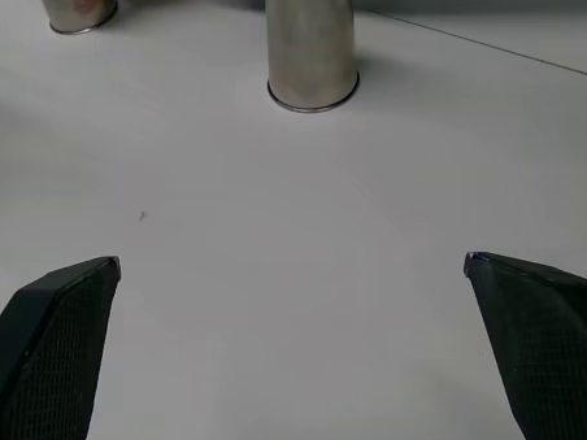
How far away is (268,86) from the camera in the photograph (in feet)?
1.087

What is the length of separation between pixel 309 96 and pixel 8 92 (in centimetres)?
22.1

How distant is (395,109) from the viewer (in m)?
0.311

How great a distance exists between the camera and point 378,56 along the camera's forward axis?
34.0 centimetres

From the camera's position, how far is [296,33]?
28.4 cm

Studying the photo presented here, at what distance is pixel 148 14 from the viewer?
0.397 meters

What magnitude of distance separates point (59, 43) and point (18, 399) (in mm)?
395

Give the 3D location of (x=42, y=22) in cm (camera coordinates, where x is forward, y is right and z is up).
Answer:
(40.5, -20.8, 16.4)

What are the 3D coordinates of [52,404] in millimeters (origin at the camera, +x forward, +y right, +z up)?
(65, -32, -25)

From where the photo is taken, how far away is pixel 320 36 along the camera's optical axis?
28.7 centimetres

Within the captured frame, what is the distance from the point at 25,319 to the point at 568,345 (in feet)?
0.248

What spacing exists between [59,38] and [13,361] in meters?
0.398

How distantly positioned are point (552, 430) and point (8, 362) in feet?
0.250

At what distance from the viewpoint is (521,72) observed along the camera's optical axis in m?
0.321

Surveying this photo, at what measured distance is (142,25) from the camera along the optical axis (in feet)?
1.276

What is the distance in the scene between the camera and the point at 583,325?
0.073 metres

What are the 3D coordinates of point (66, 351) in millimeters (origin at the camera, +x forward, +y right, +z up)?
(71, -33, -19)

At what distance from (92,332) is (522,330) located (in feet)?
0.234
